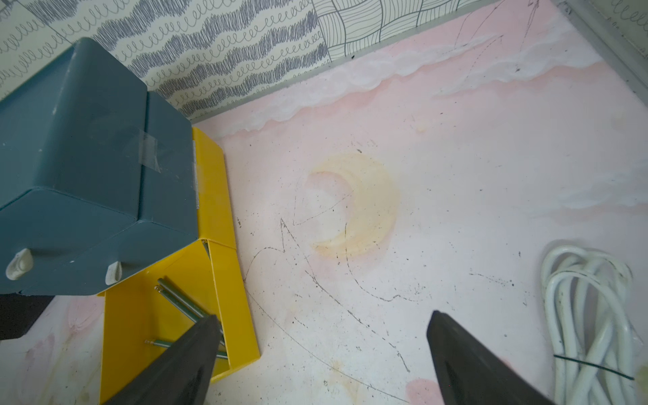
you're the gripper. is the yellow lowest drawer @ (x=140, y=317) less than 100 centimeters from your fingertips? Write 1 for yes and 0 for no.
1
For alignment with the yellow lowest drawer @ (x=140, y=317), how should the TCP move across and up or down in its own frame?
28.7 centimeters to the left and 22.9 centimeters down
